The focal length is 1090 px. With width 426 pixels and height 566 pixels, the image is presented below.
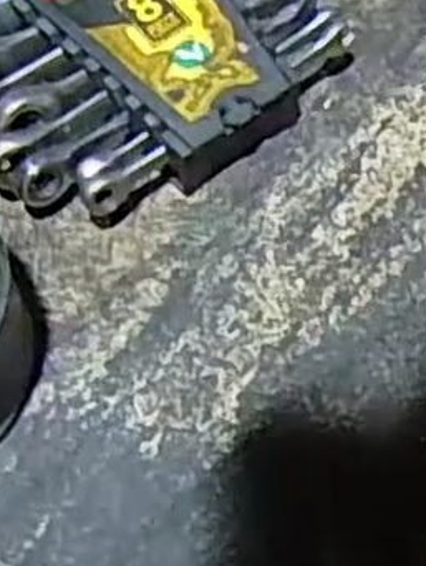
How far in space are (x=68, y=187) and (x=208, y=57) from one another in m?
0.079

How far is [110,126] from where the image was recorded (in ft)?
1.477

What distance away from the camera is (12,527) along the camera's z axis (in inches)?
16.21

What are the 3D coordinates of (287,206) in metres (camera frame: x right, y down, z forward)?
(0.031, -0.033, 0.458)

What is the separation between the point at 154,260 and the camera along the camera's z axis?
45.0 centimetres

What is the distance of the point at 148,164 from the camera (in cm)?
43.7

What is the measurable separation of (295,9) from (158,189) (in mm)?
100

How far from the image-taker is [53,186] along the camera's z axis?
444mm

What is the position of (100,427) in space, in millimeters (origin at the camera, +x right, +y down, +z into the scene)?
(-43, 54, 424)

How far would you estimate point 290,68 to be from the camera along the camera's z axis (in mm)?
442

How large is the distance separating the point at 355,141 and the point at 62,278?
0.455ft

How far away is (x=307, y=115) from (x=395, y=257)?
74 millimetres

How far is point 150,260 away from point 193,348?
0.042m

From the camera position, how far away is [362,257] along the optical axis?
45.4 centimetres

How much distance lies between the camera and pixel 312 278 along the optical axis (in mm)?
450

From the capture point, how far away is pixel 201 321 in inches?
17.26

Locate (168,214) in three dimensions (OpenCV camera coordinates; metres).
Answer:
(-0.019, -0.029, 0.458)

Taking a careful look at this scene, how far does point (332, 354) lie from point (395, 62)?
5.46 inches
